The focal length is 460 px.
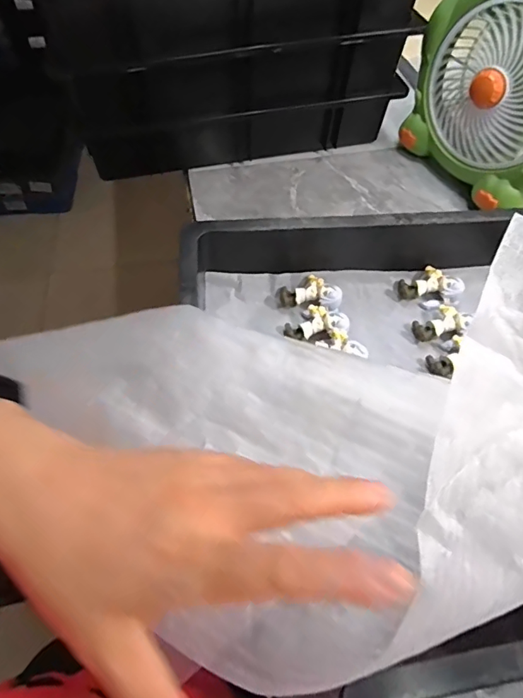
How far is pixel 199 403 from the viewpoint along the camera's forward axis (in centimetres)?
33.2

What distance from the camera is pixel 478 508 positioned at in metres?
0.256

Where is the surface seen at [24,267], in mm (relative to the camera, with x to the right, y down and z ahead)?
(-867, -296, 1592)

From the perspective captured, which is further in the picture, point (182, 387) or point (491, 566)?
point (182, 387)

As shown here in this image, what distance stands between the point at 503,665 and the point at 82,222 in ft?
5.491

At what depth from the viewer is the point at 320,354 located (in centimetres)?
34.3

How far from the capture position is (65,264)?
61.19 inches

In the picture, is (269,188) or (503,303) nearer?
(503,303)

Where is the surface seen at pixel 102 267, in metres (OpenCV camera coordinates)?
(-0.579, -0.296, 1.610)

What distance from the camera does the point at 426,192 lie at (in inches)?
23.73

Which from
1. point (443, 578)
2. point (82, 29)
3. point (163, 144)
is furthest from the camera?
point (163, 144)

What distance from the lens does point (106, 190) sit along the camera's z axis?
5.405 feet

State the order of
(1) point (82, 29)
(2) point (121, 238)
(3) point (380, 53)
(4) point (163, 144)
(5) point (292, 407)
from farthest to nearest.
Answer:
(2) point (121, 238)
(4) point (163, 144)
(3) point (380, 53)
(1) point (82, 29)
(5) point (292, 407)

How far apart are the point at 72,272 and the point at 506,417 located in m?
1.545

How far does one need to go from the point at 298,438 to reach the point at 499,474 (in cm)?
11.5

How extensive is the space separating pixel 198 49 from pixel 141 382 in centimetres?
36.2

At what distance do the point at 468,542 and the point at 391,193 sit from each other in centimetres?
46.1

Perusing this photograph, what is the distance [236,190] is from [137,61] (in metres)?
0.205

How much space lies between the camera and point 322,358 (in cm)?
34.1

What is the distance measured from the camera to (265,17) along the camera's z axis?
43.8 cm

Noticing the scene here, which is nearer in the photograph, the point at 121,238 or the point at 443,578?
the point at 443,578

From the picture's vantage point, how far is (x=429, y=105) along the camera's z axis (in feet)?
1.884

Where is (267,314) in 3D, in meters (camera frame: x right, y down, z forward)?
(0.004, -0.039, 0.494)
